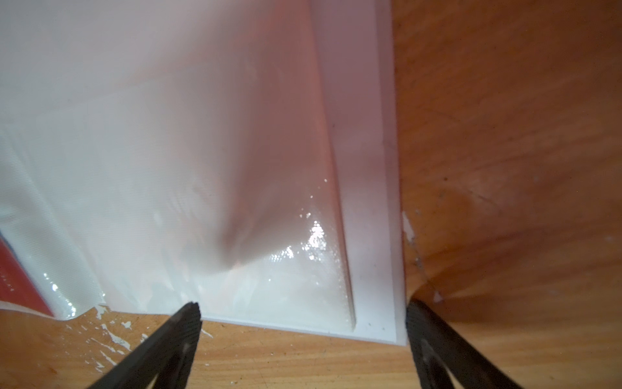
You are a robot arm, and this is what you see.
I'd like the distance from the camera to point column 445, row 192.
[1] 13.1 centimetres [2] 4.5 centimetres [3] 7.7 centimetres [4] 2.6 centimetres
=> 3
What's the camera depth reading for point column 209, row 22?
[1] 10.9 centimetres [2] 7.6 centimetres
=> 2
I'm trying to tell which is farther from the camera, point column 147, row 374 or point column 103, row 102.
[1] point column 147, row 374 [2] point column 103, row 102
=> 2
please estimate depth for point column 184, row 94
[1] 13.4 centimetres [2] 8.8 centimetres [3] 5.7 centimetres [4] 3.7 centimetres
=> 2
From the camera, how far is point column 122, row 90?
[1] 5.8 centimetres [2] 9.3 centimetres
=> 2
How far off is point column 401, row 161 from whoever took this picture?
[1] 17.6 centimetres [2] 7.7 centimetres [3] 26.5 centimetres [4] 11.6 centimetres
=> 2
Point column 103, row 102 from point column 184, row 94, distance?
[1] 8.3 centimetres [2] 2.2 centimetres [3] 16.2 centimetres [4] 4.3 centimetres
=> 4
